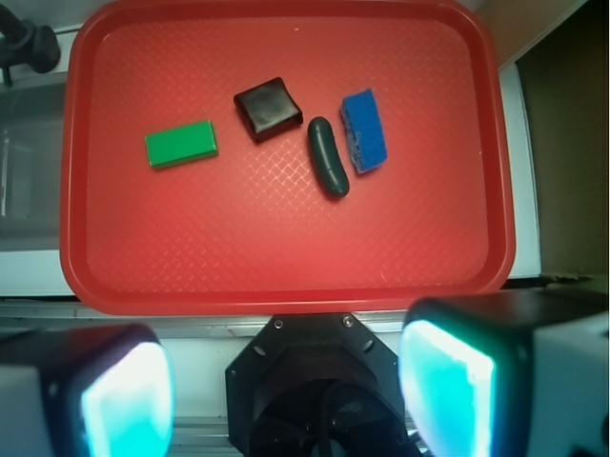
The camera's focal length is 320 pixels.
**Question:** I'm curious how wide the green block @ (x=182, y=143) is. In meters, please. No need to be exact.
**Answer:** I'd say 0.03 m.

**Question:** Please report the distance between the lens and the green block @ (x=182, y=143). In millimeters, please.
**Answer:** I'd say 278 mm.

